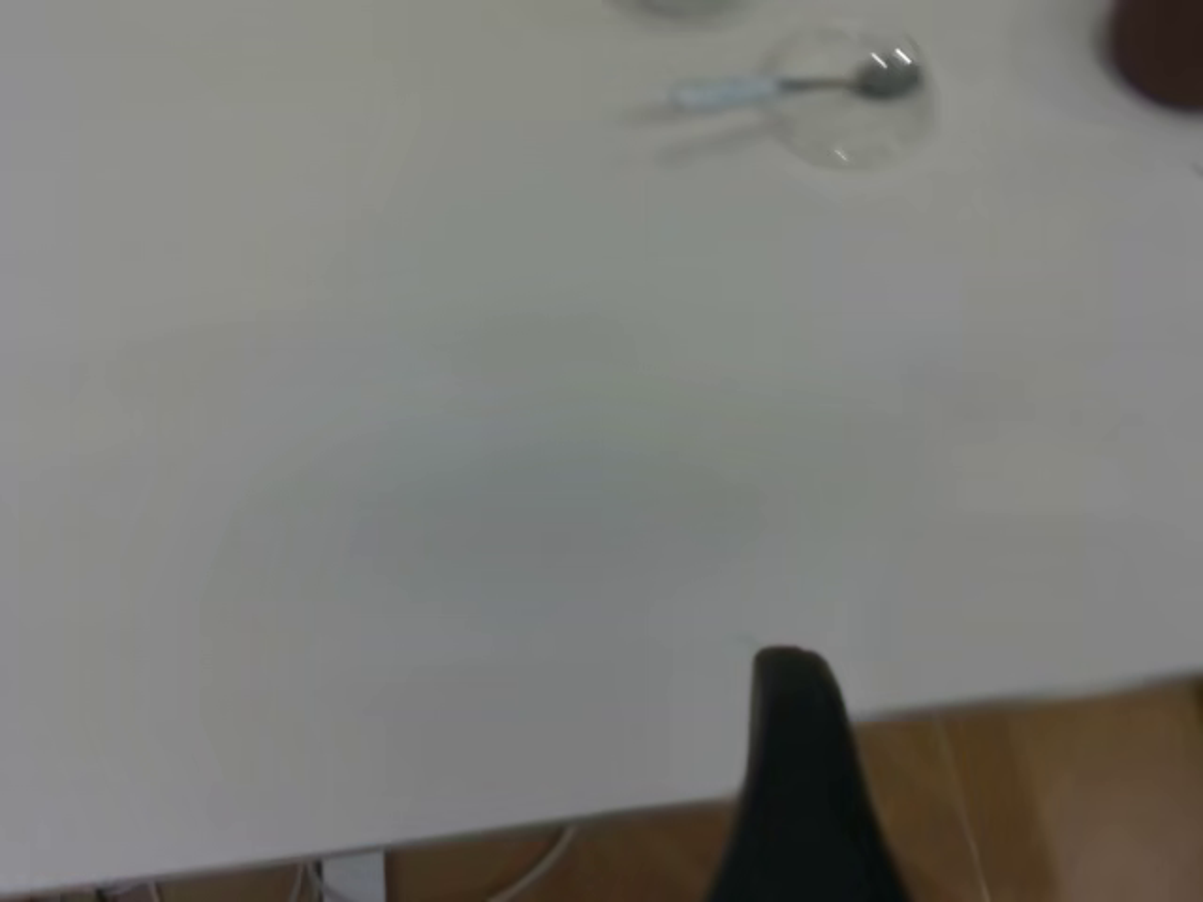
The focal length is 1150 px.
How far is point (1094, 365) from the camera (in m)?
0.53
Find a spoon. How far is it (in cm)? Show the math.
Location: (888, 76)
Endpoints: (681, 109), (920, 70)
Apparent size = sqrt((920 - 681)^2 + (109 - 70)^2) = 242 px
Actual size ≈ 12.4 cm
Distance = focal length * actual size / apparent size = 1150 * 12.4 / 242 = 58.9 cm
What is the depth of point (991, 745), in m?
1.25
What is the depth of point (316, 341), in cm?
52.6
